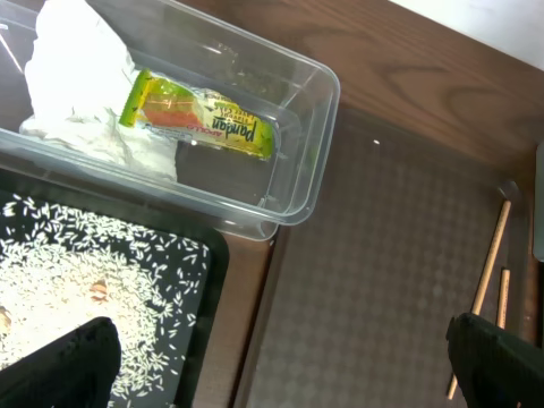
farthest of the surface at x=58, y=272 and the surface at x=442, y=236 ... the surface at x=442, y=236
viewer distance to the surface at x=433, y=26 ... 0.481 m
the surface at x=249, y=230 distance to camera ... 0.351 m
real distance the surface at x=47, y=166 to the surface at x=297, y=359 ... 0.277 m
